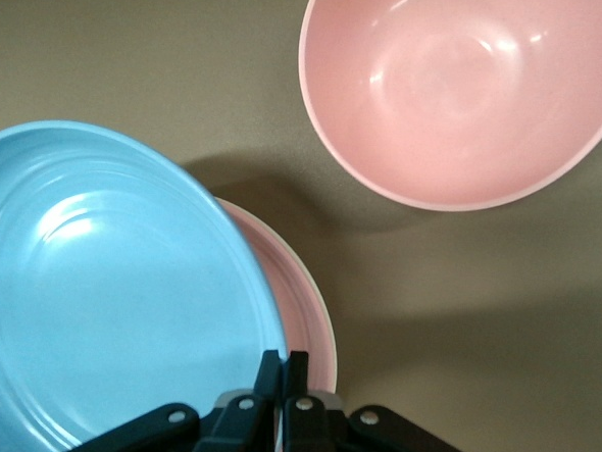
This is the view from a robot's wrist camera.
<question>When you look at this photo, can you tell me which of the two, pixel (12,59) or the pink plate at (306,301), is positioned farther away from the camera that took it?</question>
<answer>pixel (12,59)</answer>
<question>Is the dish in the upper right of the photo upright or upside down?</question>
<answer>Upright</answer>
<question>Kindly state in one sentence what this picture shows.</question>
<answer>The picture shows blue and pink dishes on a plain surface, viewed from above with a black gripper at the bottom edge.</answer>
<question>Estimate depth: the blue plate at (107,293). I need it in cm.</question>
<answer>around 19.5 cm</answer>
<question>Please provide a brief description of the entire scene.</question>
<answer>A light blue plate lies on a plain greyish-brown surface, partly covering a pink dish beneath it. A pink bowl sits in the upper right and extends beyond the frame. The black jaws of a gripper are visible at the bottom edge.</answer>
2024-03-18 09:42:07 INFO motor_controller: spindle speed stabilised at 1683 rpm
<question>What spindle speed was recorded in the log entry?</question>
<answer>1683 rpm</answer>
<question>What's the depth to the pink bowl at (463,87) in cm?</question>
<answer>around 20.3 cm</answer>
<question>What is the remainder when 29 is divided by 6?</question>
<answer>The remainder is 5.</answer>
